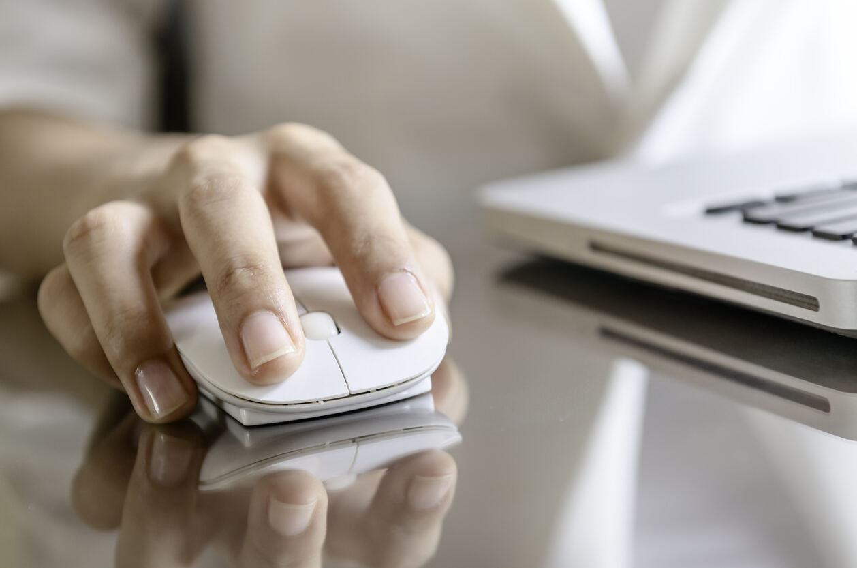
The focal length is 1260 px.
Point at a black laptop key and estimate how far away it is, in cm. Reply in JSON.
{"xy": [734, 206], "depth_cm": 38.1}
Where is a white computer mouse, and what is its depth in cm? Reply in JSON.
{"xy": [325, 359], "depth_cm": 29.5}
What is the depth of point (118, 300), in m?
0.31
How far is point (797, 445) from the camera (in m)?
0.27
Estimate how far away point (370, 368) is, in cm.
29.5
